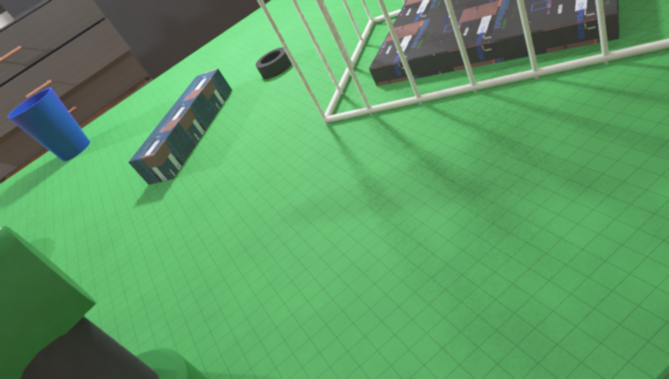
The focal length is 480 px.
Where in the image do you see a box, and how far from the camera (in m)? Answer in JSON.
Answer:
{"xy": [181, 128], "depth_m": 0.586}

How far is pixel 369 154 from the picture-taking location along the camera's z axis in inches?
16.77

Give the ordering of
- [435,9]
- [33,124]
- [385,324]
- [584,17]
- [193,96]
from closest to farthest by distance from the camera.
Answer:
[385,324] → [584,17] → [435,9] → [193,96] → [33,124]

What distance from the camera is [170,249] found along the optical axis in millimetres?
454

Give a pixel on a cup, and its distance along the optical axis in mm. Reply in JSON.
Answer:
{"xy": [50, 125], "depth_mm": 741}

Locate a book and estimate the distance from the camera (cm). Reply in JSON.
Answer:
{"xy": [486, 34], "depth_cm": 44.4}

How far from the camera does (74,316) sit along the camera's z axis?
233mm

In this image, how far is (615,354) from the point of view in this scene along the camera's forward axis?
0.730ft

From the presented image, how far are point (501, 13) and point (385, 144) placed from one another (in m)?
0.175

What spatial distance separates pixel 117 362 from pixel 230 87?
1.607ft

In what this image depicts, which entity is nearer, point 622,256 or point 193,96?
point 622,256

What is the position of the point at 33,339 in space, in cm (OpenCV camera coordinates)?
(-13.6, 6.8, 21.9)

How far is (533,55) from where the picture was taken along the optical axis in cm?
38.8

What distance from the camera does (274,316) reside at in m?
0.334

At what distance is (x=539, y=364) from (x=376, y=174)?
0.203 meters

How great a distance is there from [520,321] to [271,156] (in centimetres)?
31.1

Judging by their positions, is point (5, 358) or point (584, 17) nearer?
point (5, 358)

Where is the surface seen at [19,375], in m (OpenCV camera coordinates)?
(-0.145, 0.086, 0.224)

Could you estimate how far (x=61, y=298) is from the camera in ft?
0.729

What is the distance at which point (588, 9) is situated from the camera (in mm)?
400
